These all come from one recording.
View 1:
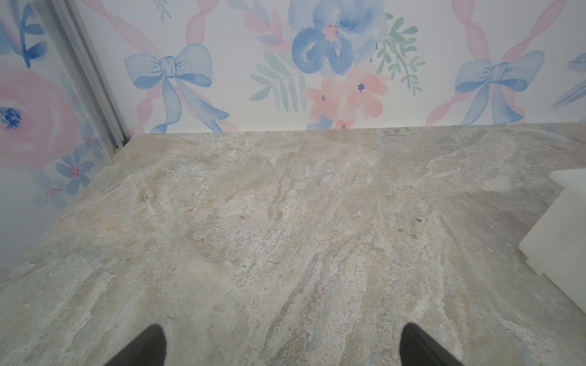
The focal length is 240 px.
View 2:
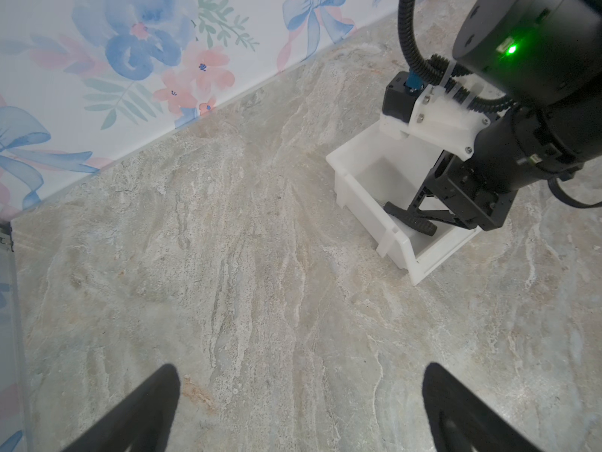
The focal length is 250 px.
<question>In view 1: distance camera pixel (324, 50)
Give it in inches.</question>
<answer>15.5 in</answer>
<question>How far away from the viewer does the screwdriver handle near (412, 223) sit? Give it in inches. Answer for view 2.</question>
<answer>13.6 in</answer>
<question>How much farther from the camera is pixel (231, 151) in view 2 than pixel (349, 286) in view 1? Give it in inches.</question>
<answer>9.4 in</answer>
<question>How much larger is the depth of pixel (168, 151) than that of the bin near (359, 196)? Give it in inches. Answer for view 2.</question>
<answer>5.9 in</answer>
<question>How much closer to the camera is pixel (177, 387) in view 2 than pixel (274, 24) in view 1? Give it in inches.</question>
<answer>11.0 in</answer>
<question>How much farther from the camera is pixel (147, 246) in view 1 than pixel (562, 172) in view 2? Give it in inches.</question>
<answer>1.8 in</answer>
